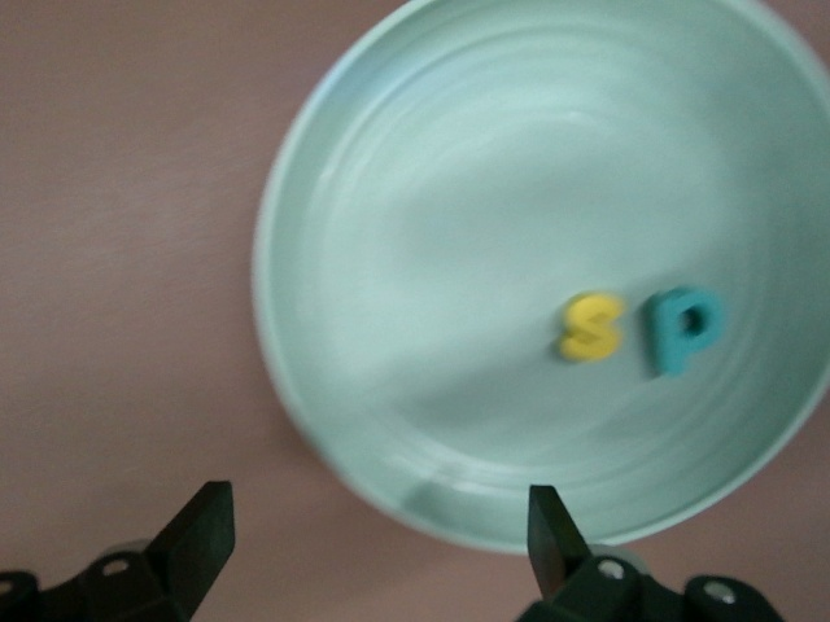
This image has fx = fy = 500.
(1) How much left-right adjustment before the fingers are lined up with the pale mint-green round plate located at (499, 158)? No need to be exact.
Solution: Right 4 centimeters.
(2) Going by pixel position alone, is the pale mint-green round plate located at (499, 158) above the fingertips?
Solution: Yes.
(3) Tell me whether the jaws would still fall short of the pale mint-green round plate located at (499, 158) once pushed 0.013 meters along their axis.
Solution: Yes.
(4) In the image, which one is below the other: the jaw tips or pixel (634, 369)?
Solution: The jaw tips.
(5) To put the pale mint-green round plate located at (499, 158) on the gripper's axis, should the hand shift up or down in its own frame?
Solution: Up.
